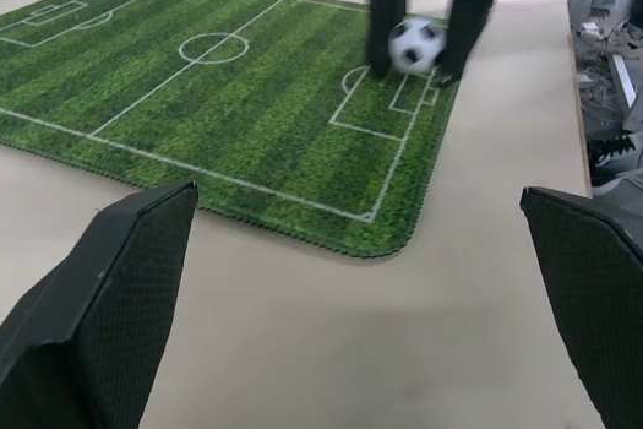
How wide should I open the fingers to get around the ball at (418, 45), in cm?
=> 2.4
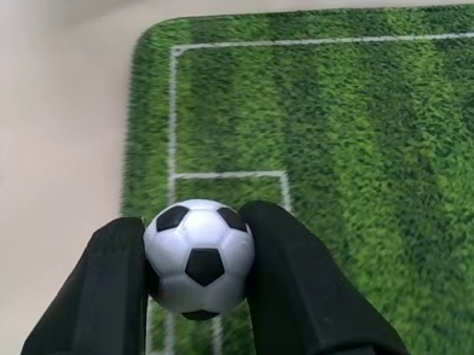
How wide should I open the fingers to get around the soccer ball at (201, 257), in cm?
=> 1.8
